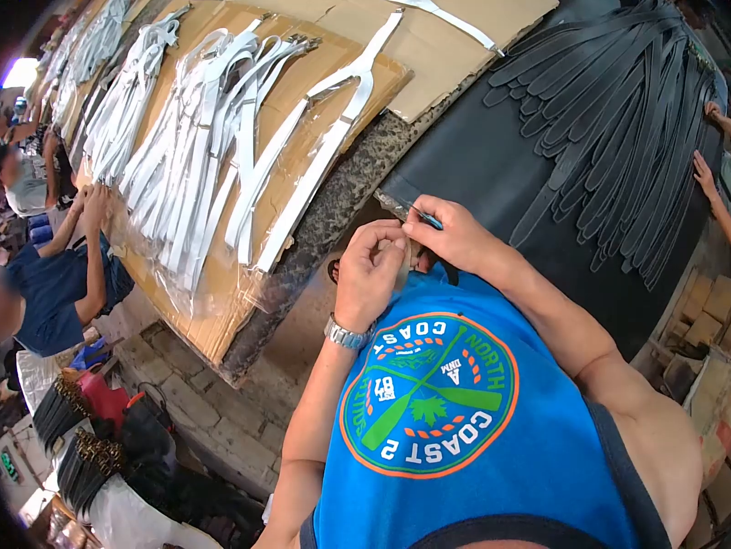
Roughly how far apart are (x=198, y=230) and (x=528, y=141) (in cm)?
70.5

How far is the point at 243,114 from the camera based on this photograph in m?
0.440

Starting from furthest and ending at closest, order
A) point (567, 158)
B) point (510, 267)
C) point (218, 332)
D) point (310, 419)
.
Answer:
point (218, 332) > point (567, 158) > point (310, 419) > point (510, 267)

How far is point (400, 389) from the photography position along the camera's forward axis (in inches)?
9.97

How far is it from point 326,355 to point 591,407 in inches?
11.19

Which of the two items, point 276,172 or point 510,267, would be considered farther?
point 276,172

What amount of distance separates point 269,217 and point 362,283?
28.6cm

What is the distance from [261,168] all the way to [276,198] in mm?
67

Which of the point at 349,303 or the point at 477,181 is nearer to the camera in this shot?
the point at 349,303

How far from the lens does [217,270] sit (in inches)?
21.73

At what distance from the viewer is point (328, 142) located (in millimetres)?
449

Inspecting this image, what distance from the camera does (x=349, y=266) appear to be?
12.59 inches

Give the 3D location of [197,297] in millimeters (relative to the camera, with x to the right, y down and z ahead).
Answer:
(-400, 50, 578)

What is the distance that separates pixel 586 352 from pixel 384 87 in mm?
512

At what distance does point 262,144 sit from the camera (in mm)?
478

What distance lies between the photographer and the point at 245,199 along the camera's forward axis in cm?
49.6

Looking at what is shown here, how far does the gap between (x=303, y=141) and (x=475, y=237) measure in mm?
348

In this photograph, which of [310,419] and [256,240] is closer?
[310,419]

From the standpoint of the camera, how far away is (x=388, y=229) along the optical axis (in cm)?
34.3

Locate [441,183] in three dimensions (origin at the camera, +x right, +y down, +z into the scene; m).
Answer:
(0.140, -0.172, 0.496)

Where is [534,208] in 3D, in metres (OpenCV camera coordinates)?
(0.325, -0.134, 0.464)

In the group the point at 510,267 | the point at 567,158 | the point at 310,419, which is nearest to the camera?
the point at 510,267

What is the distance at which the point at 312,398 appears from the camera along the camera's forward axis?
1.064ft
